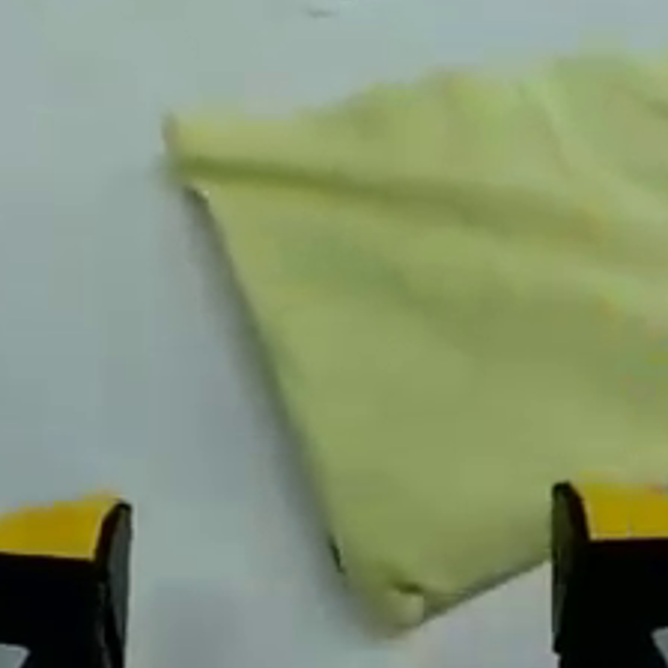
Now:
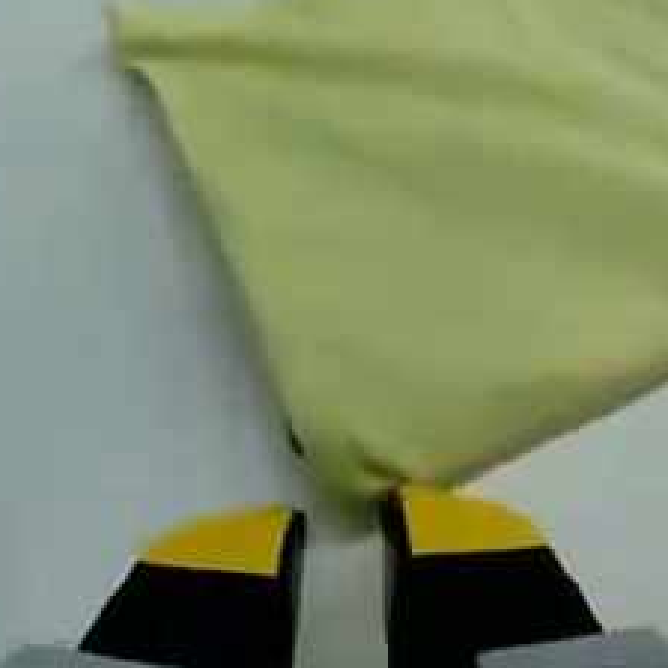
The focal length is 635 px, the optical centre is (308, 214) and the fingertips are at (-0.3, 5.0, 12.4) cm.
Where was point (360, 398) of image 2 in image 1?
[396, 525]
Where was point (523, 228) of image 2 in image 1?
[556, 370]
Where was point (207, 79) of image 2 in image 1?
[264, 204]
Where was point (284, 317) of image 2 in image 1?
[334, 454]
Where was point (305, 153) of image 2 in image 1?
[358, 293]
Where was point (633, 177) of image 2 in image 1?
[659, 315]
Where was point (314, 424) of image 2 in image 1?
[355, 547]
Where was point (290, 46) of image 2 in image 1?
[346, 175]
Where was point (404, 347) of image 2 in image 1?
[439, 484]
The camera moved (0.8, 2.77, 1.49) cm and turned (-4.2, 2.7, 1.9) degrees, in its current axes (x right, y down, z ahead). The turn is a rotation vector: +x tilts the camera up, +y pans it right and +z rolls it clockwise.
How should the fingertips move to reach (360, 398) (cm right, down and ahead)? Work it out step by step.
Same point in image 1: (396, 525)
Lens distortion: too large to triangulate
Depth: about 13.9 cm
Right of the camera = (x - centre x) * depth / focal length = (360 - 308) * 13.9 / 635 = 1.1 cm
Down from the camera = (y - centre y) * depth / focal length = (398 - 214) * 13.9 / 635 = 4.0 cm
Offset = (right, down, depth) - fingertips = (1.1, 4.0, 13.9) - (-0.3, 5.0, 12.4) = (1.4, -1.0, 1.5) cm
Would the fingertips close on that exact spot? maybe
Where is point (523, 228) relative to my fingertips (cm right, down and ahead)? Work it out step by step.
Same point in image 1: (556, 370)
Lens distortion: too large to triangulate
Depth: about 17.2 cm
Right of the camera: about 6.1 cm
Down from the camera: about 0.4 cm
Offset = (right, down, depth) - fingertips = (6.1, 0.4, 17.2) - (-0.3, 5.0, 12.4) = (6.4, -4.6, 4.8) cm
Would the fingertips close on that exact spot? no
